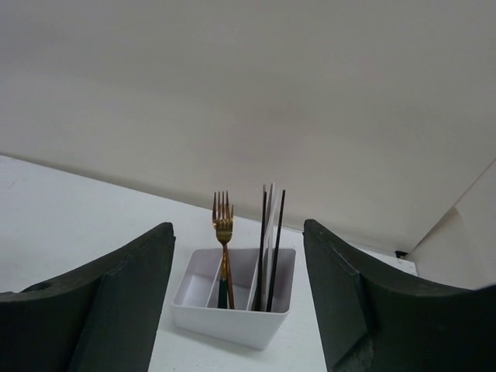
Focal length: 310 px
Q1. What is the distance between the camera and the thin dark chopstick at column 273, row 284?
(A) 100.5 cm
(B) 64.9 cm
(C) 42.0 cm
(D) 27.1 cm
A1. C

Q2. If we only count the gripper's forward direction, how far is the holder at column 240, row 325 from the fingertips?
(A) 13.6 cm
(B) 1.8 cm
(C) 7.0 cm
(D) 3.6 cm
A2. D

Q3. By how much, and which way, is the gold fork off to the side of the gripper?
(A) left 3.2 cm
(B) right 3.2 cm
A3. A

